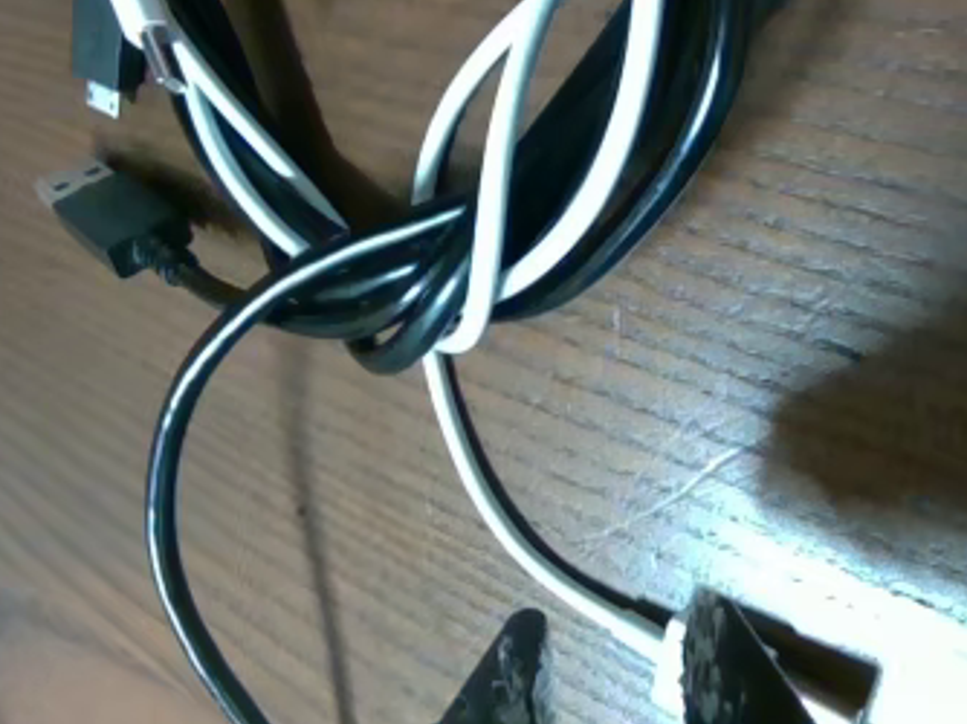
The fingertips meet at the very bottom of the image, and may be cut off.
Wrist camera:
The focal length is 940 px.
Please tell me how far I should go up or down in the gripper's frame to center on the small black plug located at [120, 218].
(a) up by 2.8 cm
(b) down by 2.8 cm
(a) up by 2.8 cm

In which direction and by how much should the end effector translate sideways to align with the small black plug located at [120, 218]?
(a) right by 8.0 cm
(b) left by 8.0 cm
(b) left by 8.0 cm

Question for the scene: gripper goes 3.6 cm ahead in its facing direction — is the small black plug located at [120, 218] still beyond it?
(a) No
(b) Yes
(b) Yes

